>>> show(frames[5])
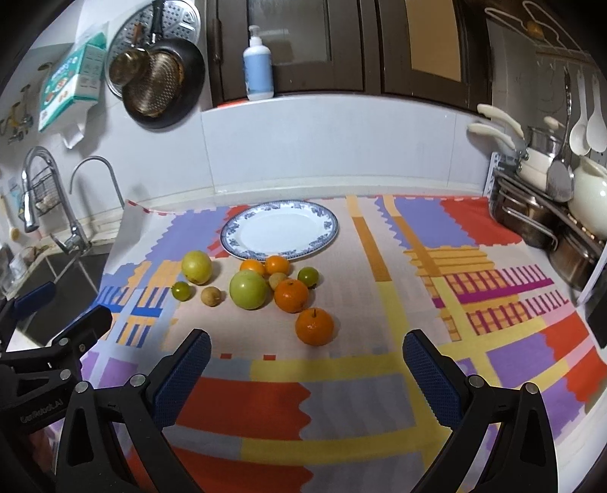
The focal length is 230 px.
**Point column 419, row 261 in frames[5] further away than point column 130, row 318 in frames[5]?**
Yes

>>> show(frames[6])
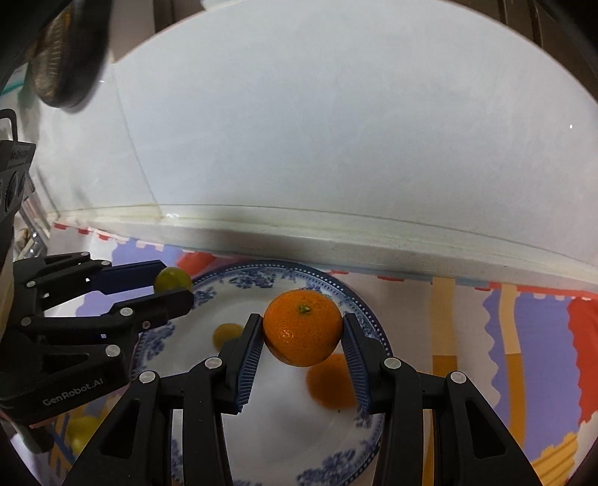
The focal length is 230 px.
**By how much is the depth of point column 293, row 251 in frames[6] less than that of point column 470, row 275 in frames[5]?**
3.7 in

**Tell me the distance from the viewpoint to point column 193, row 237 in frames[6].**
9.4 in

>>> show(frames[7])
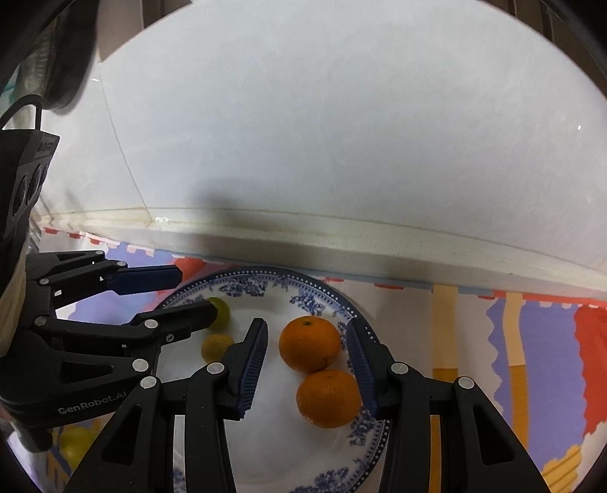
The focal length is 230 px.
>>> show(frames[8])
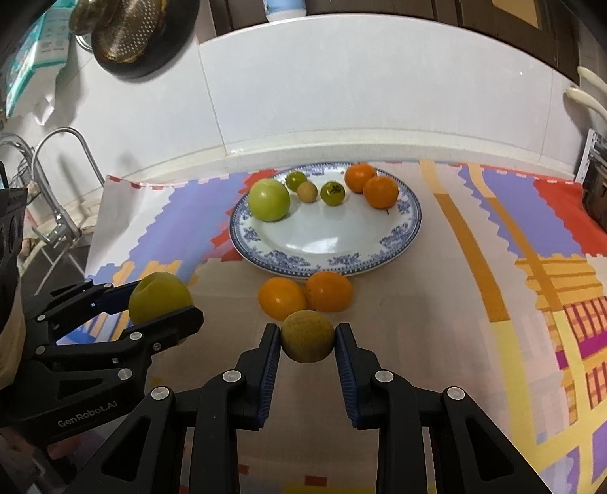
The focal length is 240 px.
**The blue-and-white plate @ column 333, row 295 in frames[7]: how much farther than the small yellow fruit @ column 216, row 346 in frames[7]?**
1.4 in

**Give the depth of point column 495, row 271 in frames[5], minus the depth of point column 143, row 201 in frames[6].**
2.8 in

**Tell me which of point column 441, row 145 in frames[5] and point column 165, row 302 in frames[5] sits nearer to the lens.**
Point column 165, row 302 in frames[5]

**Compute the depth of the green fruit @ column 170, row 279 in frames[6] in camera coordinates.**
5.2 in

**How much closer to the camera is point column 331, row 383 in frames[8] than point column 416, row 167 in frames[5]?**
13.4 in

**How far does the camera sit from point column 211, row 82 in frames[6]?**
4.9 in

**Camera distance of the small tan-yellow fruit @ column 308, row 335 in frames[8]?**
4.2 in

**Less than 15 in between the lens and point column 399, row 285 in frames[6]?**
Yes

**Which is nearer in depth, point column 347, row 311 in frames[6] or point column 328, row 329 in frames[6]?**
Point column 328, row 329 in frames[6]

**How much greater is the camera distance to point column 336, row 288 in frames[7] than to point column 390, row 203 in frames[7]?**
1.4 in

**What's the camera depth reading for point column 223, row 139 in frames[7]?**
5.9 in

